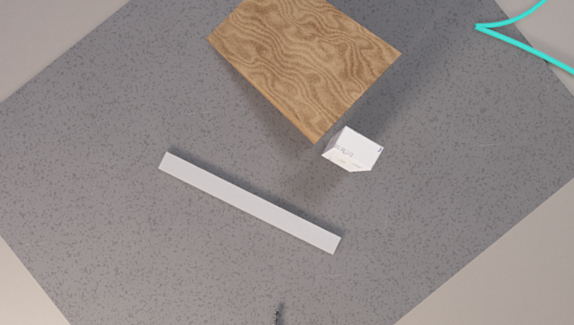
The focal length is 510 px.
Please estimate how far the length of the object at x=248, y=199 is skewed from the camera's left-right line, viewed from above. Approx. 26 degrees.
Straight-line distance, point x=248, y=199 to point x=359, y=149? Approx. 7 inches.
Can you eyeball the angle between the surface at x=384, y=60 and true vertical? Approx. 64 degrees.
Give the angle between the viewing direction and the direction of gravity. Approx. 2 degrees.
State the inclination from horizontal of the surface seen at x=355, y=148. Approx. 0 degrees.
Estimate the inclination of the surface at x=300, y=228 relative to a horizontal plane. Approx. 0 degrees.
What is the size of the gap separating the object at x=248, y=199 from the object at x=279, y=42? Approx. 3 inches.
